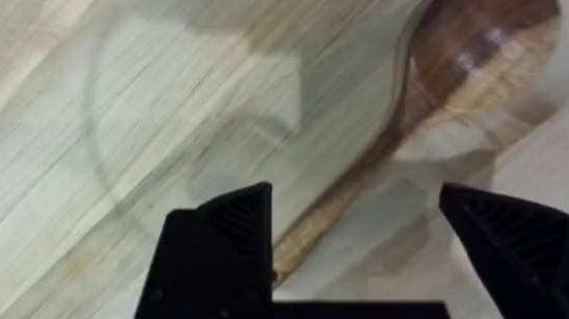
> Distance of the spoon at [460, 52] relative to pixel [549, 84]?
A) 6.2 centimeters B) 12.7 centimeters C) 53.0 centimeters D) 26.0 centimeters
A
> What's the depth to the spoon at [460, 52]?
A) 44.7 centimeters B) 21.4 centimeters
B
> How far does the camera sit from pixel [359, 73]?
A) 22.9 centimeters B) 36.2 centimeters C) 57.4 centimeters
A
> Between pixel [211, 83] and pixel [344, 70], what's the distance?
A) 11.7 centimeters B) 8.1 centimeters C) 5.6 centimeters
B
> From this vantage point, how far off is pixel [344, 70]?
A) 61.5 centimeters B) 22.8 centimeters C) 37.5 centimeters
B
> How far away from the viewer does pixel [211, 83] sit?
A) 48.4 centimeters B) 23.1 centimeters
B
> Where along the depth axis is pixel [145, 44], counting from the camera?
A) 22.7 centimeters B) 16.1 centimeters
A
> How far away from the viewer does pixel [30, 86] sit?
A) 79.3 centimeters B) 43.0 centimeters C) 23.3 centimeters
C
